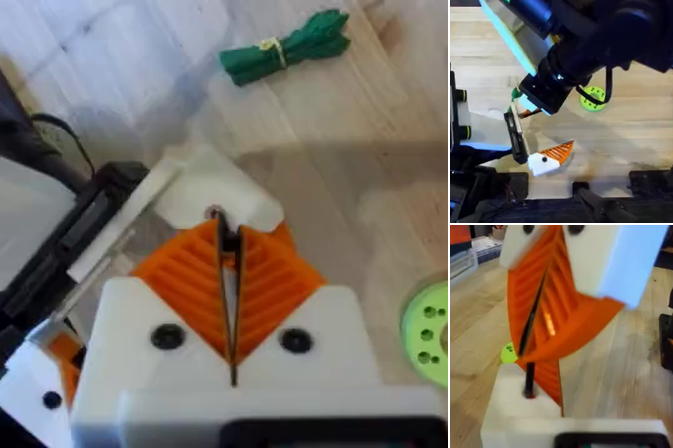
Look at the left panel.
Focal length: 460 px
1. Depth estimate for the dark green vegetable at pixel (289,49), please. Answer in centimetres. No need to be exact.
35 cm
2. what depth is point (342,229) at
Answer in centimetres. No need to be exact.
38 cm
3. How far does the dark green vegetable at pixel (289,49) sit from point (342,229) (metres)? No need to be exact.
0.15 m
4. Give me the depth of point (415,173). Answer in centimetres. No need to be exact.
36 cm
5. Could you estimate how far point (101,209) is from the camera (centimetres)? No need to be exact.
20 cm
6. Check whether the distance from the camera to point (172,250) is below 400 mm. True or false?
true
